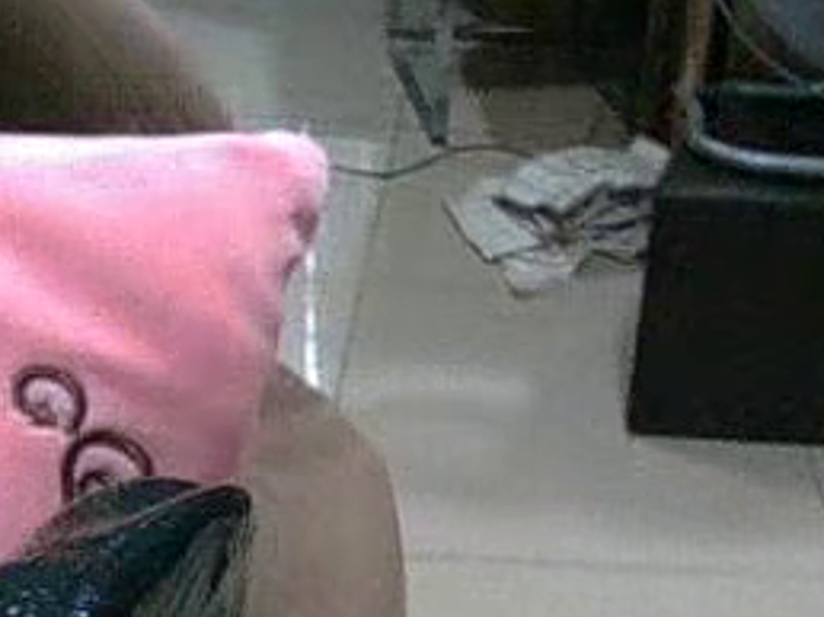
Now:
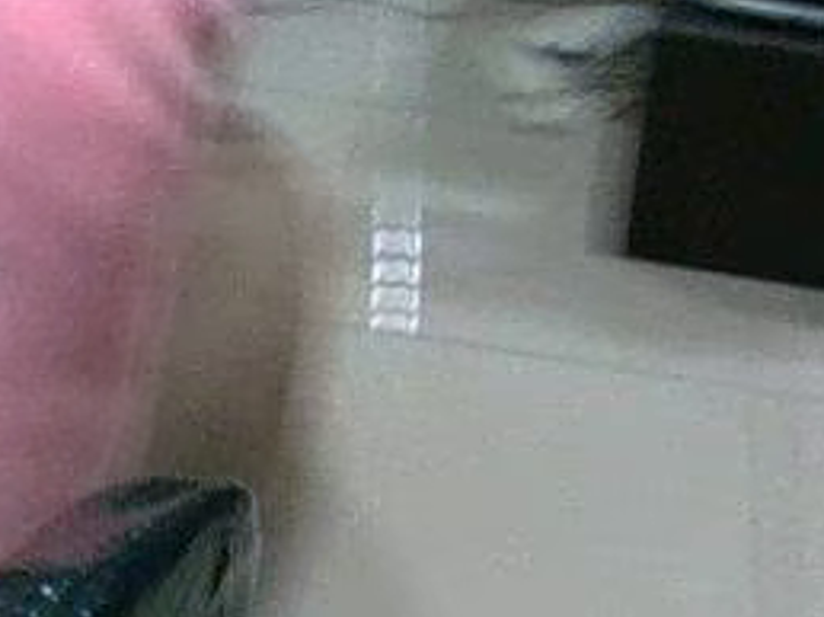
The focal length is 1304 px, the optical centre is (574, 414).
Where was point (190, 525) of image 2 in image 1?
on the gripper
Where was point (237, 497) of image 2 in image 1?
on the gripper
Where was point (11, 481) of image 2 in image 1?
out of view
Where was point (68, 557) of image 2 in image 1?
on the gripper
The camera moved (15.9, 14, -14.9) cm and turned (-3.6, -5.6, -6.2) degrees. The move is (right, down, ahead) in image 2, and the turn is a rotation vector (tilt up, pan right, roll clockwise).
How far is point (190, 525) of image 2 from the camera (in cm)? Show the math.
Same point in image 1: it moves with the camera, so can't triangulate
Depth by eye ~ 8.7 cm
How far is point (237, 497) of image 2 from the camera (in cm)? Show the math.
Same point in image 1: it moves with the camera, so can't triangulate
Depth by eye ~ 9.9 cm
